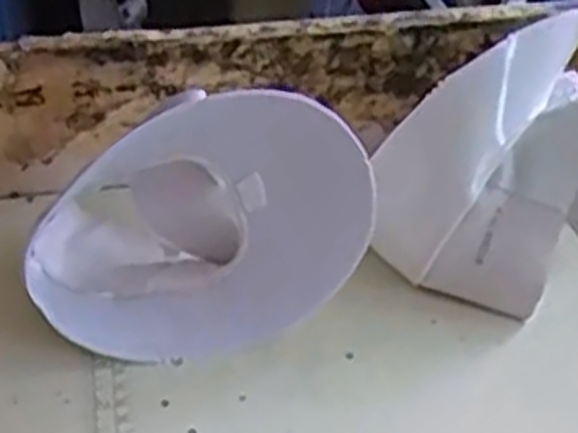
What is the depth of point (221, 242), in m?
0.444
